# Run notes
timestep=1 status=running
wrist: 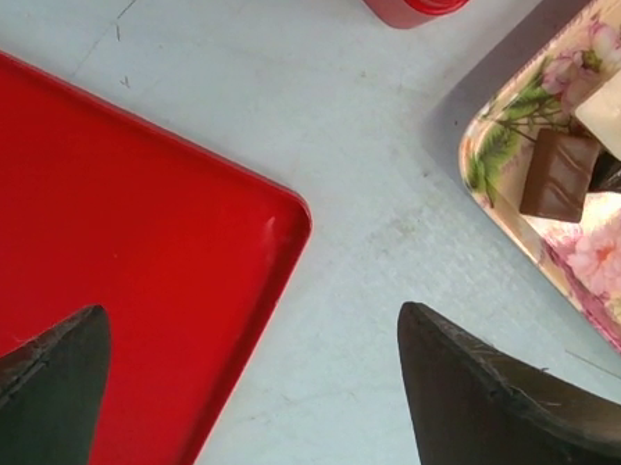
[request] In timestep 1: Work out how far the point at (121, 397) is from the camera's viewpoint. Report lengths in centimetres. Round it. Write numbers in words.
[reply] twenty-eight centimetres
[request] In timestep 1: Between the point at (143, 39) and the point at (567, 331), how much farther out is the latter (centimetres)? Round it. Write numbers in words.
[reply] four centimetres
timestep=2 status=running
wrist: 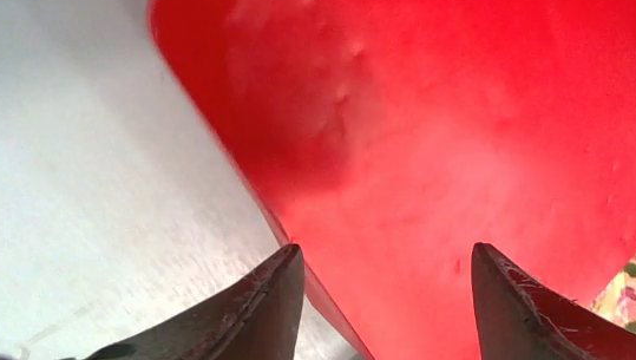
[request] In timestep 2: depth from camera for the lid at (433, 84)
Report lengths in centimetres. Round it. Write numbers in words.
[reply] fifteen centimetres
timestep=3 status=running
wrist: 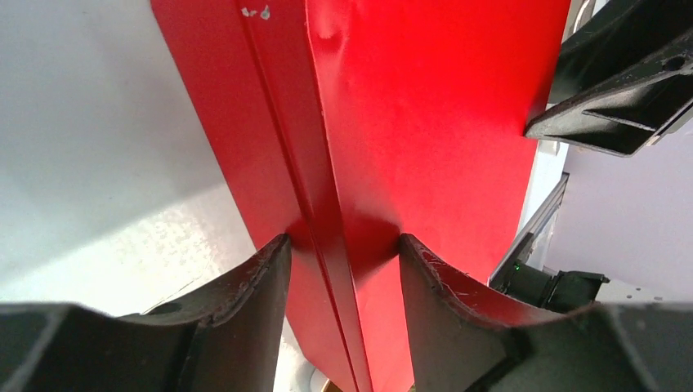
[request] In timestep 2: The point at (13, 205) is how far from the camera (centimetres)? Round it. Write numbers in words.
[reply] nineteen centimetres
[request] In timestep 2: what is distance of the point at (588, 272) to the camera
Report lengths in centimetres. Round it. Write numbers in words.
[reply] twenty-four centimetres
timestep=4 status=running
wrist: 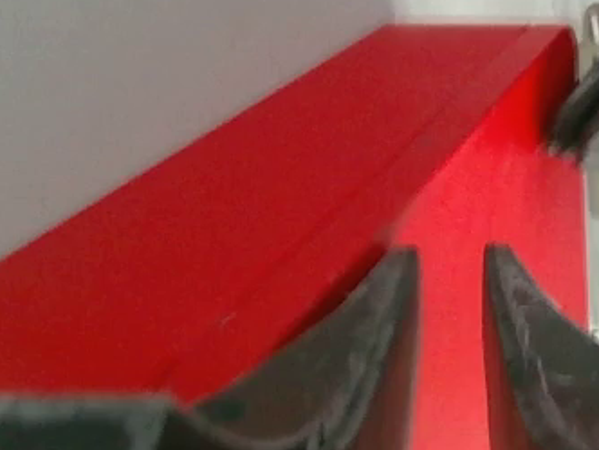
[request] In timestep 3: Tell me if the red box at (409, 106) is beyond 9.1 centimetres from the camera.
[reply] yes
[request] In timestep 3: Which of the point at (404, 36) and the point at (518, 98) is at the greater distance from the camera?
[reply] the point at (518, 98)
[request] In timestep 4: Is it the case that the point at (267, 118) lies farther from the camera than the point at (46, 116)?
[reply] yes
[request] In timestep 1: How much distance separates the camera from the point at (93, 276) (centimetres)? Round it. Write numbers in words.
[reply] twenty-six centimetres
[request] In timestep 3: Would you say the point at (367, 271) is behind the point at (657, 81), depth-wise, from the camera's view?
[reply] no
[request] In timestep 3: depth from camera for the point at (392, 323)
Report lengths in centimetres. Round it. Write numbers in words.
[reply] seventeen centimetres
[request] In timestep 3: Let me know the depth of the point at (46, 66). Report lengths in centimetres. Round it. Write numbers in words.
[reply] ten centimetres
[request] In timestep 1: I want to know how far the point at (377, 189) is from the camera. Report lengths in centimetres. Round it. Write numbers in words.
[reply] twenty-six centimetres
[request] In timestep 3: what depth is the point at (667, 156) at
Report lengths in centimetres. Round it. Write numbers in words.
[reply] sixty-three centimetres
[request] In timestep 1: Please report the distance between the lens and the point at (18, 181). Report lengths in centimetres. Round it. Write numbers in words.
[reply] twenty-five centimetres
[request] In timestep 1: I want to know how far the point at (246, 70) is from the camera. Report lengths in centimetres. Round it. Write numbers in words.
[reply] twenty-four centimetres
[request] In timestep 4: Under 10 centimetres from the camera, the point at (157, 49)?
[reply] no
